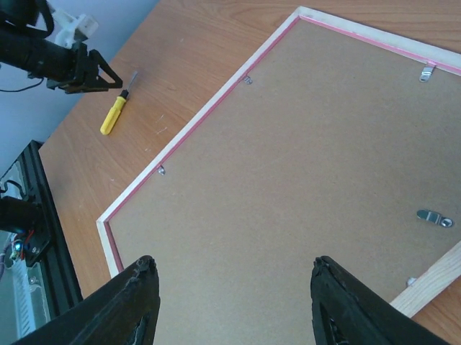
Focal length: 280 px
On which side should I place a label so it sits over the metal clip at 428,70, left or right?
1. right 2. left
1.
Scanning the photo from its left edge to its right, does the centre come before or after the brown backing board at 319,159?
1. after 2. before
2.
If the robot grabbed at the view's centre and missed the brown backing board at 319,159, which way should the next attempt move, left or right?
1. left 2. right
2.
